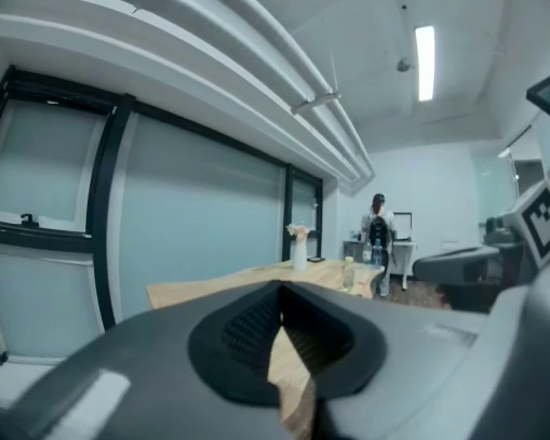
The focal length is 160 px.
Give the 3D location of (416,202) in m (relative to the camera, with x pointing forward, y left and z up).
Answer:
(2.625, -2.835, 0.281)

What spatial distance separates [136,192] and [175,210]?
1.017 feet

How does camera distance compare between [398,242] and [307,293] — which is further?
[398,242]

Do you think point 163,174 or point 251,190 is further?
point 251,190

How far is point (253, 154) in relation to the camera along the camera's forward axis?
1.65 meters

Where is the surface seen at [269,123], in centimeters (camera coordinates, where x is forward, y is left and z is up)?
(135.8, 5.5, 89.4)

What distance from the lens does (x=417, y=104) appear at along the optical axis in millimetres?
2252

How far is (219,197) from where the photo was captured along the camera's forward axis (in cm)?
143.1

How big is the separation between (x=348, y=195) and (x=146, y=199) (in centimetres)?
339.2

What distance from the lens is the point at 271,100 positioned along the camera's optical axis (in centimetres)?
118.1

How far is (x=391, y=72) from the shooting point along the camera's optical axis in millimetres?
1725

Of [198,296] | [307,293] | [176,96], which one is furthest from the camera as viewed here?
[176,96]

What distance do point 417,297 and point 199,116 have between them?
3.72 metres

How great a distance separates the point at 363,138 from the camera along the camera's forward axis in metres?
3.35

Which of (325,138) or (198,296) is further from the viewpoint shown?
(325,138)

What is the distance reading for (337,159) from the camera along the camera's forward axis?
238.4cm

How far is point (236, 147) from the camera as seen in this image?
1485 mm

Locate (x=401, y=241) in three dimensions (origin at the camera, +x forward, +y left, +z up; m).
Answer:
(2.462, -2.234, -0.434)

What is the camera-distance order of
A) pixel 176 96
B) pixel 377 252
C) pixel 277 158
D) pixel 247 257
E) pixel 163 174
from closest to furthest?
pixel 176 96, pixel 163 174, pixel 377 252, pixel 247 257, pixel 277 158

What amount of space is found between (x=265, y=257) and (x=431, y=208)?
10.743 ft

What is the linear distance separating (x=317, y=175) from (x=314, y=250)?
1277 millimetres

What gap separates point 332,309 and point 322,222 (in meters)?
2.87

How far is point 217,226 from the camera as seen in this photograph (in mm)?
1427
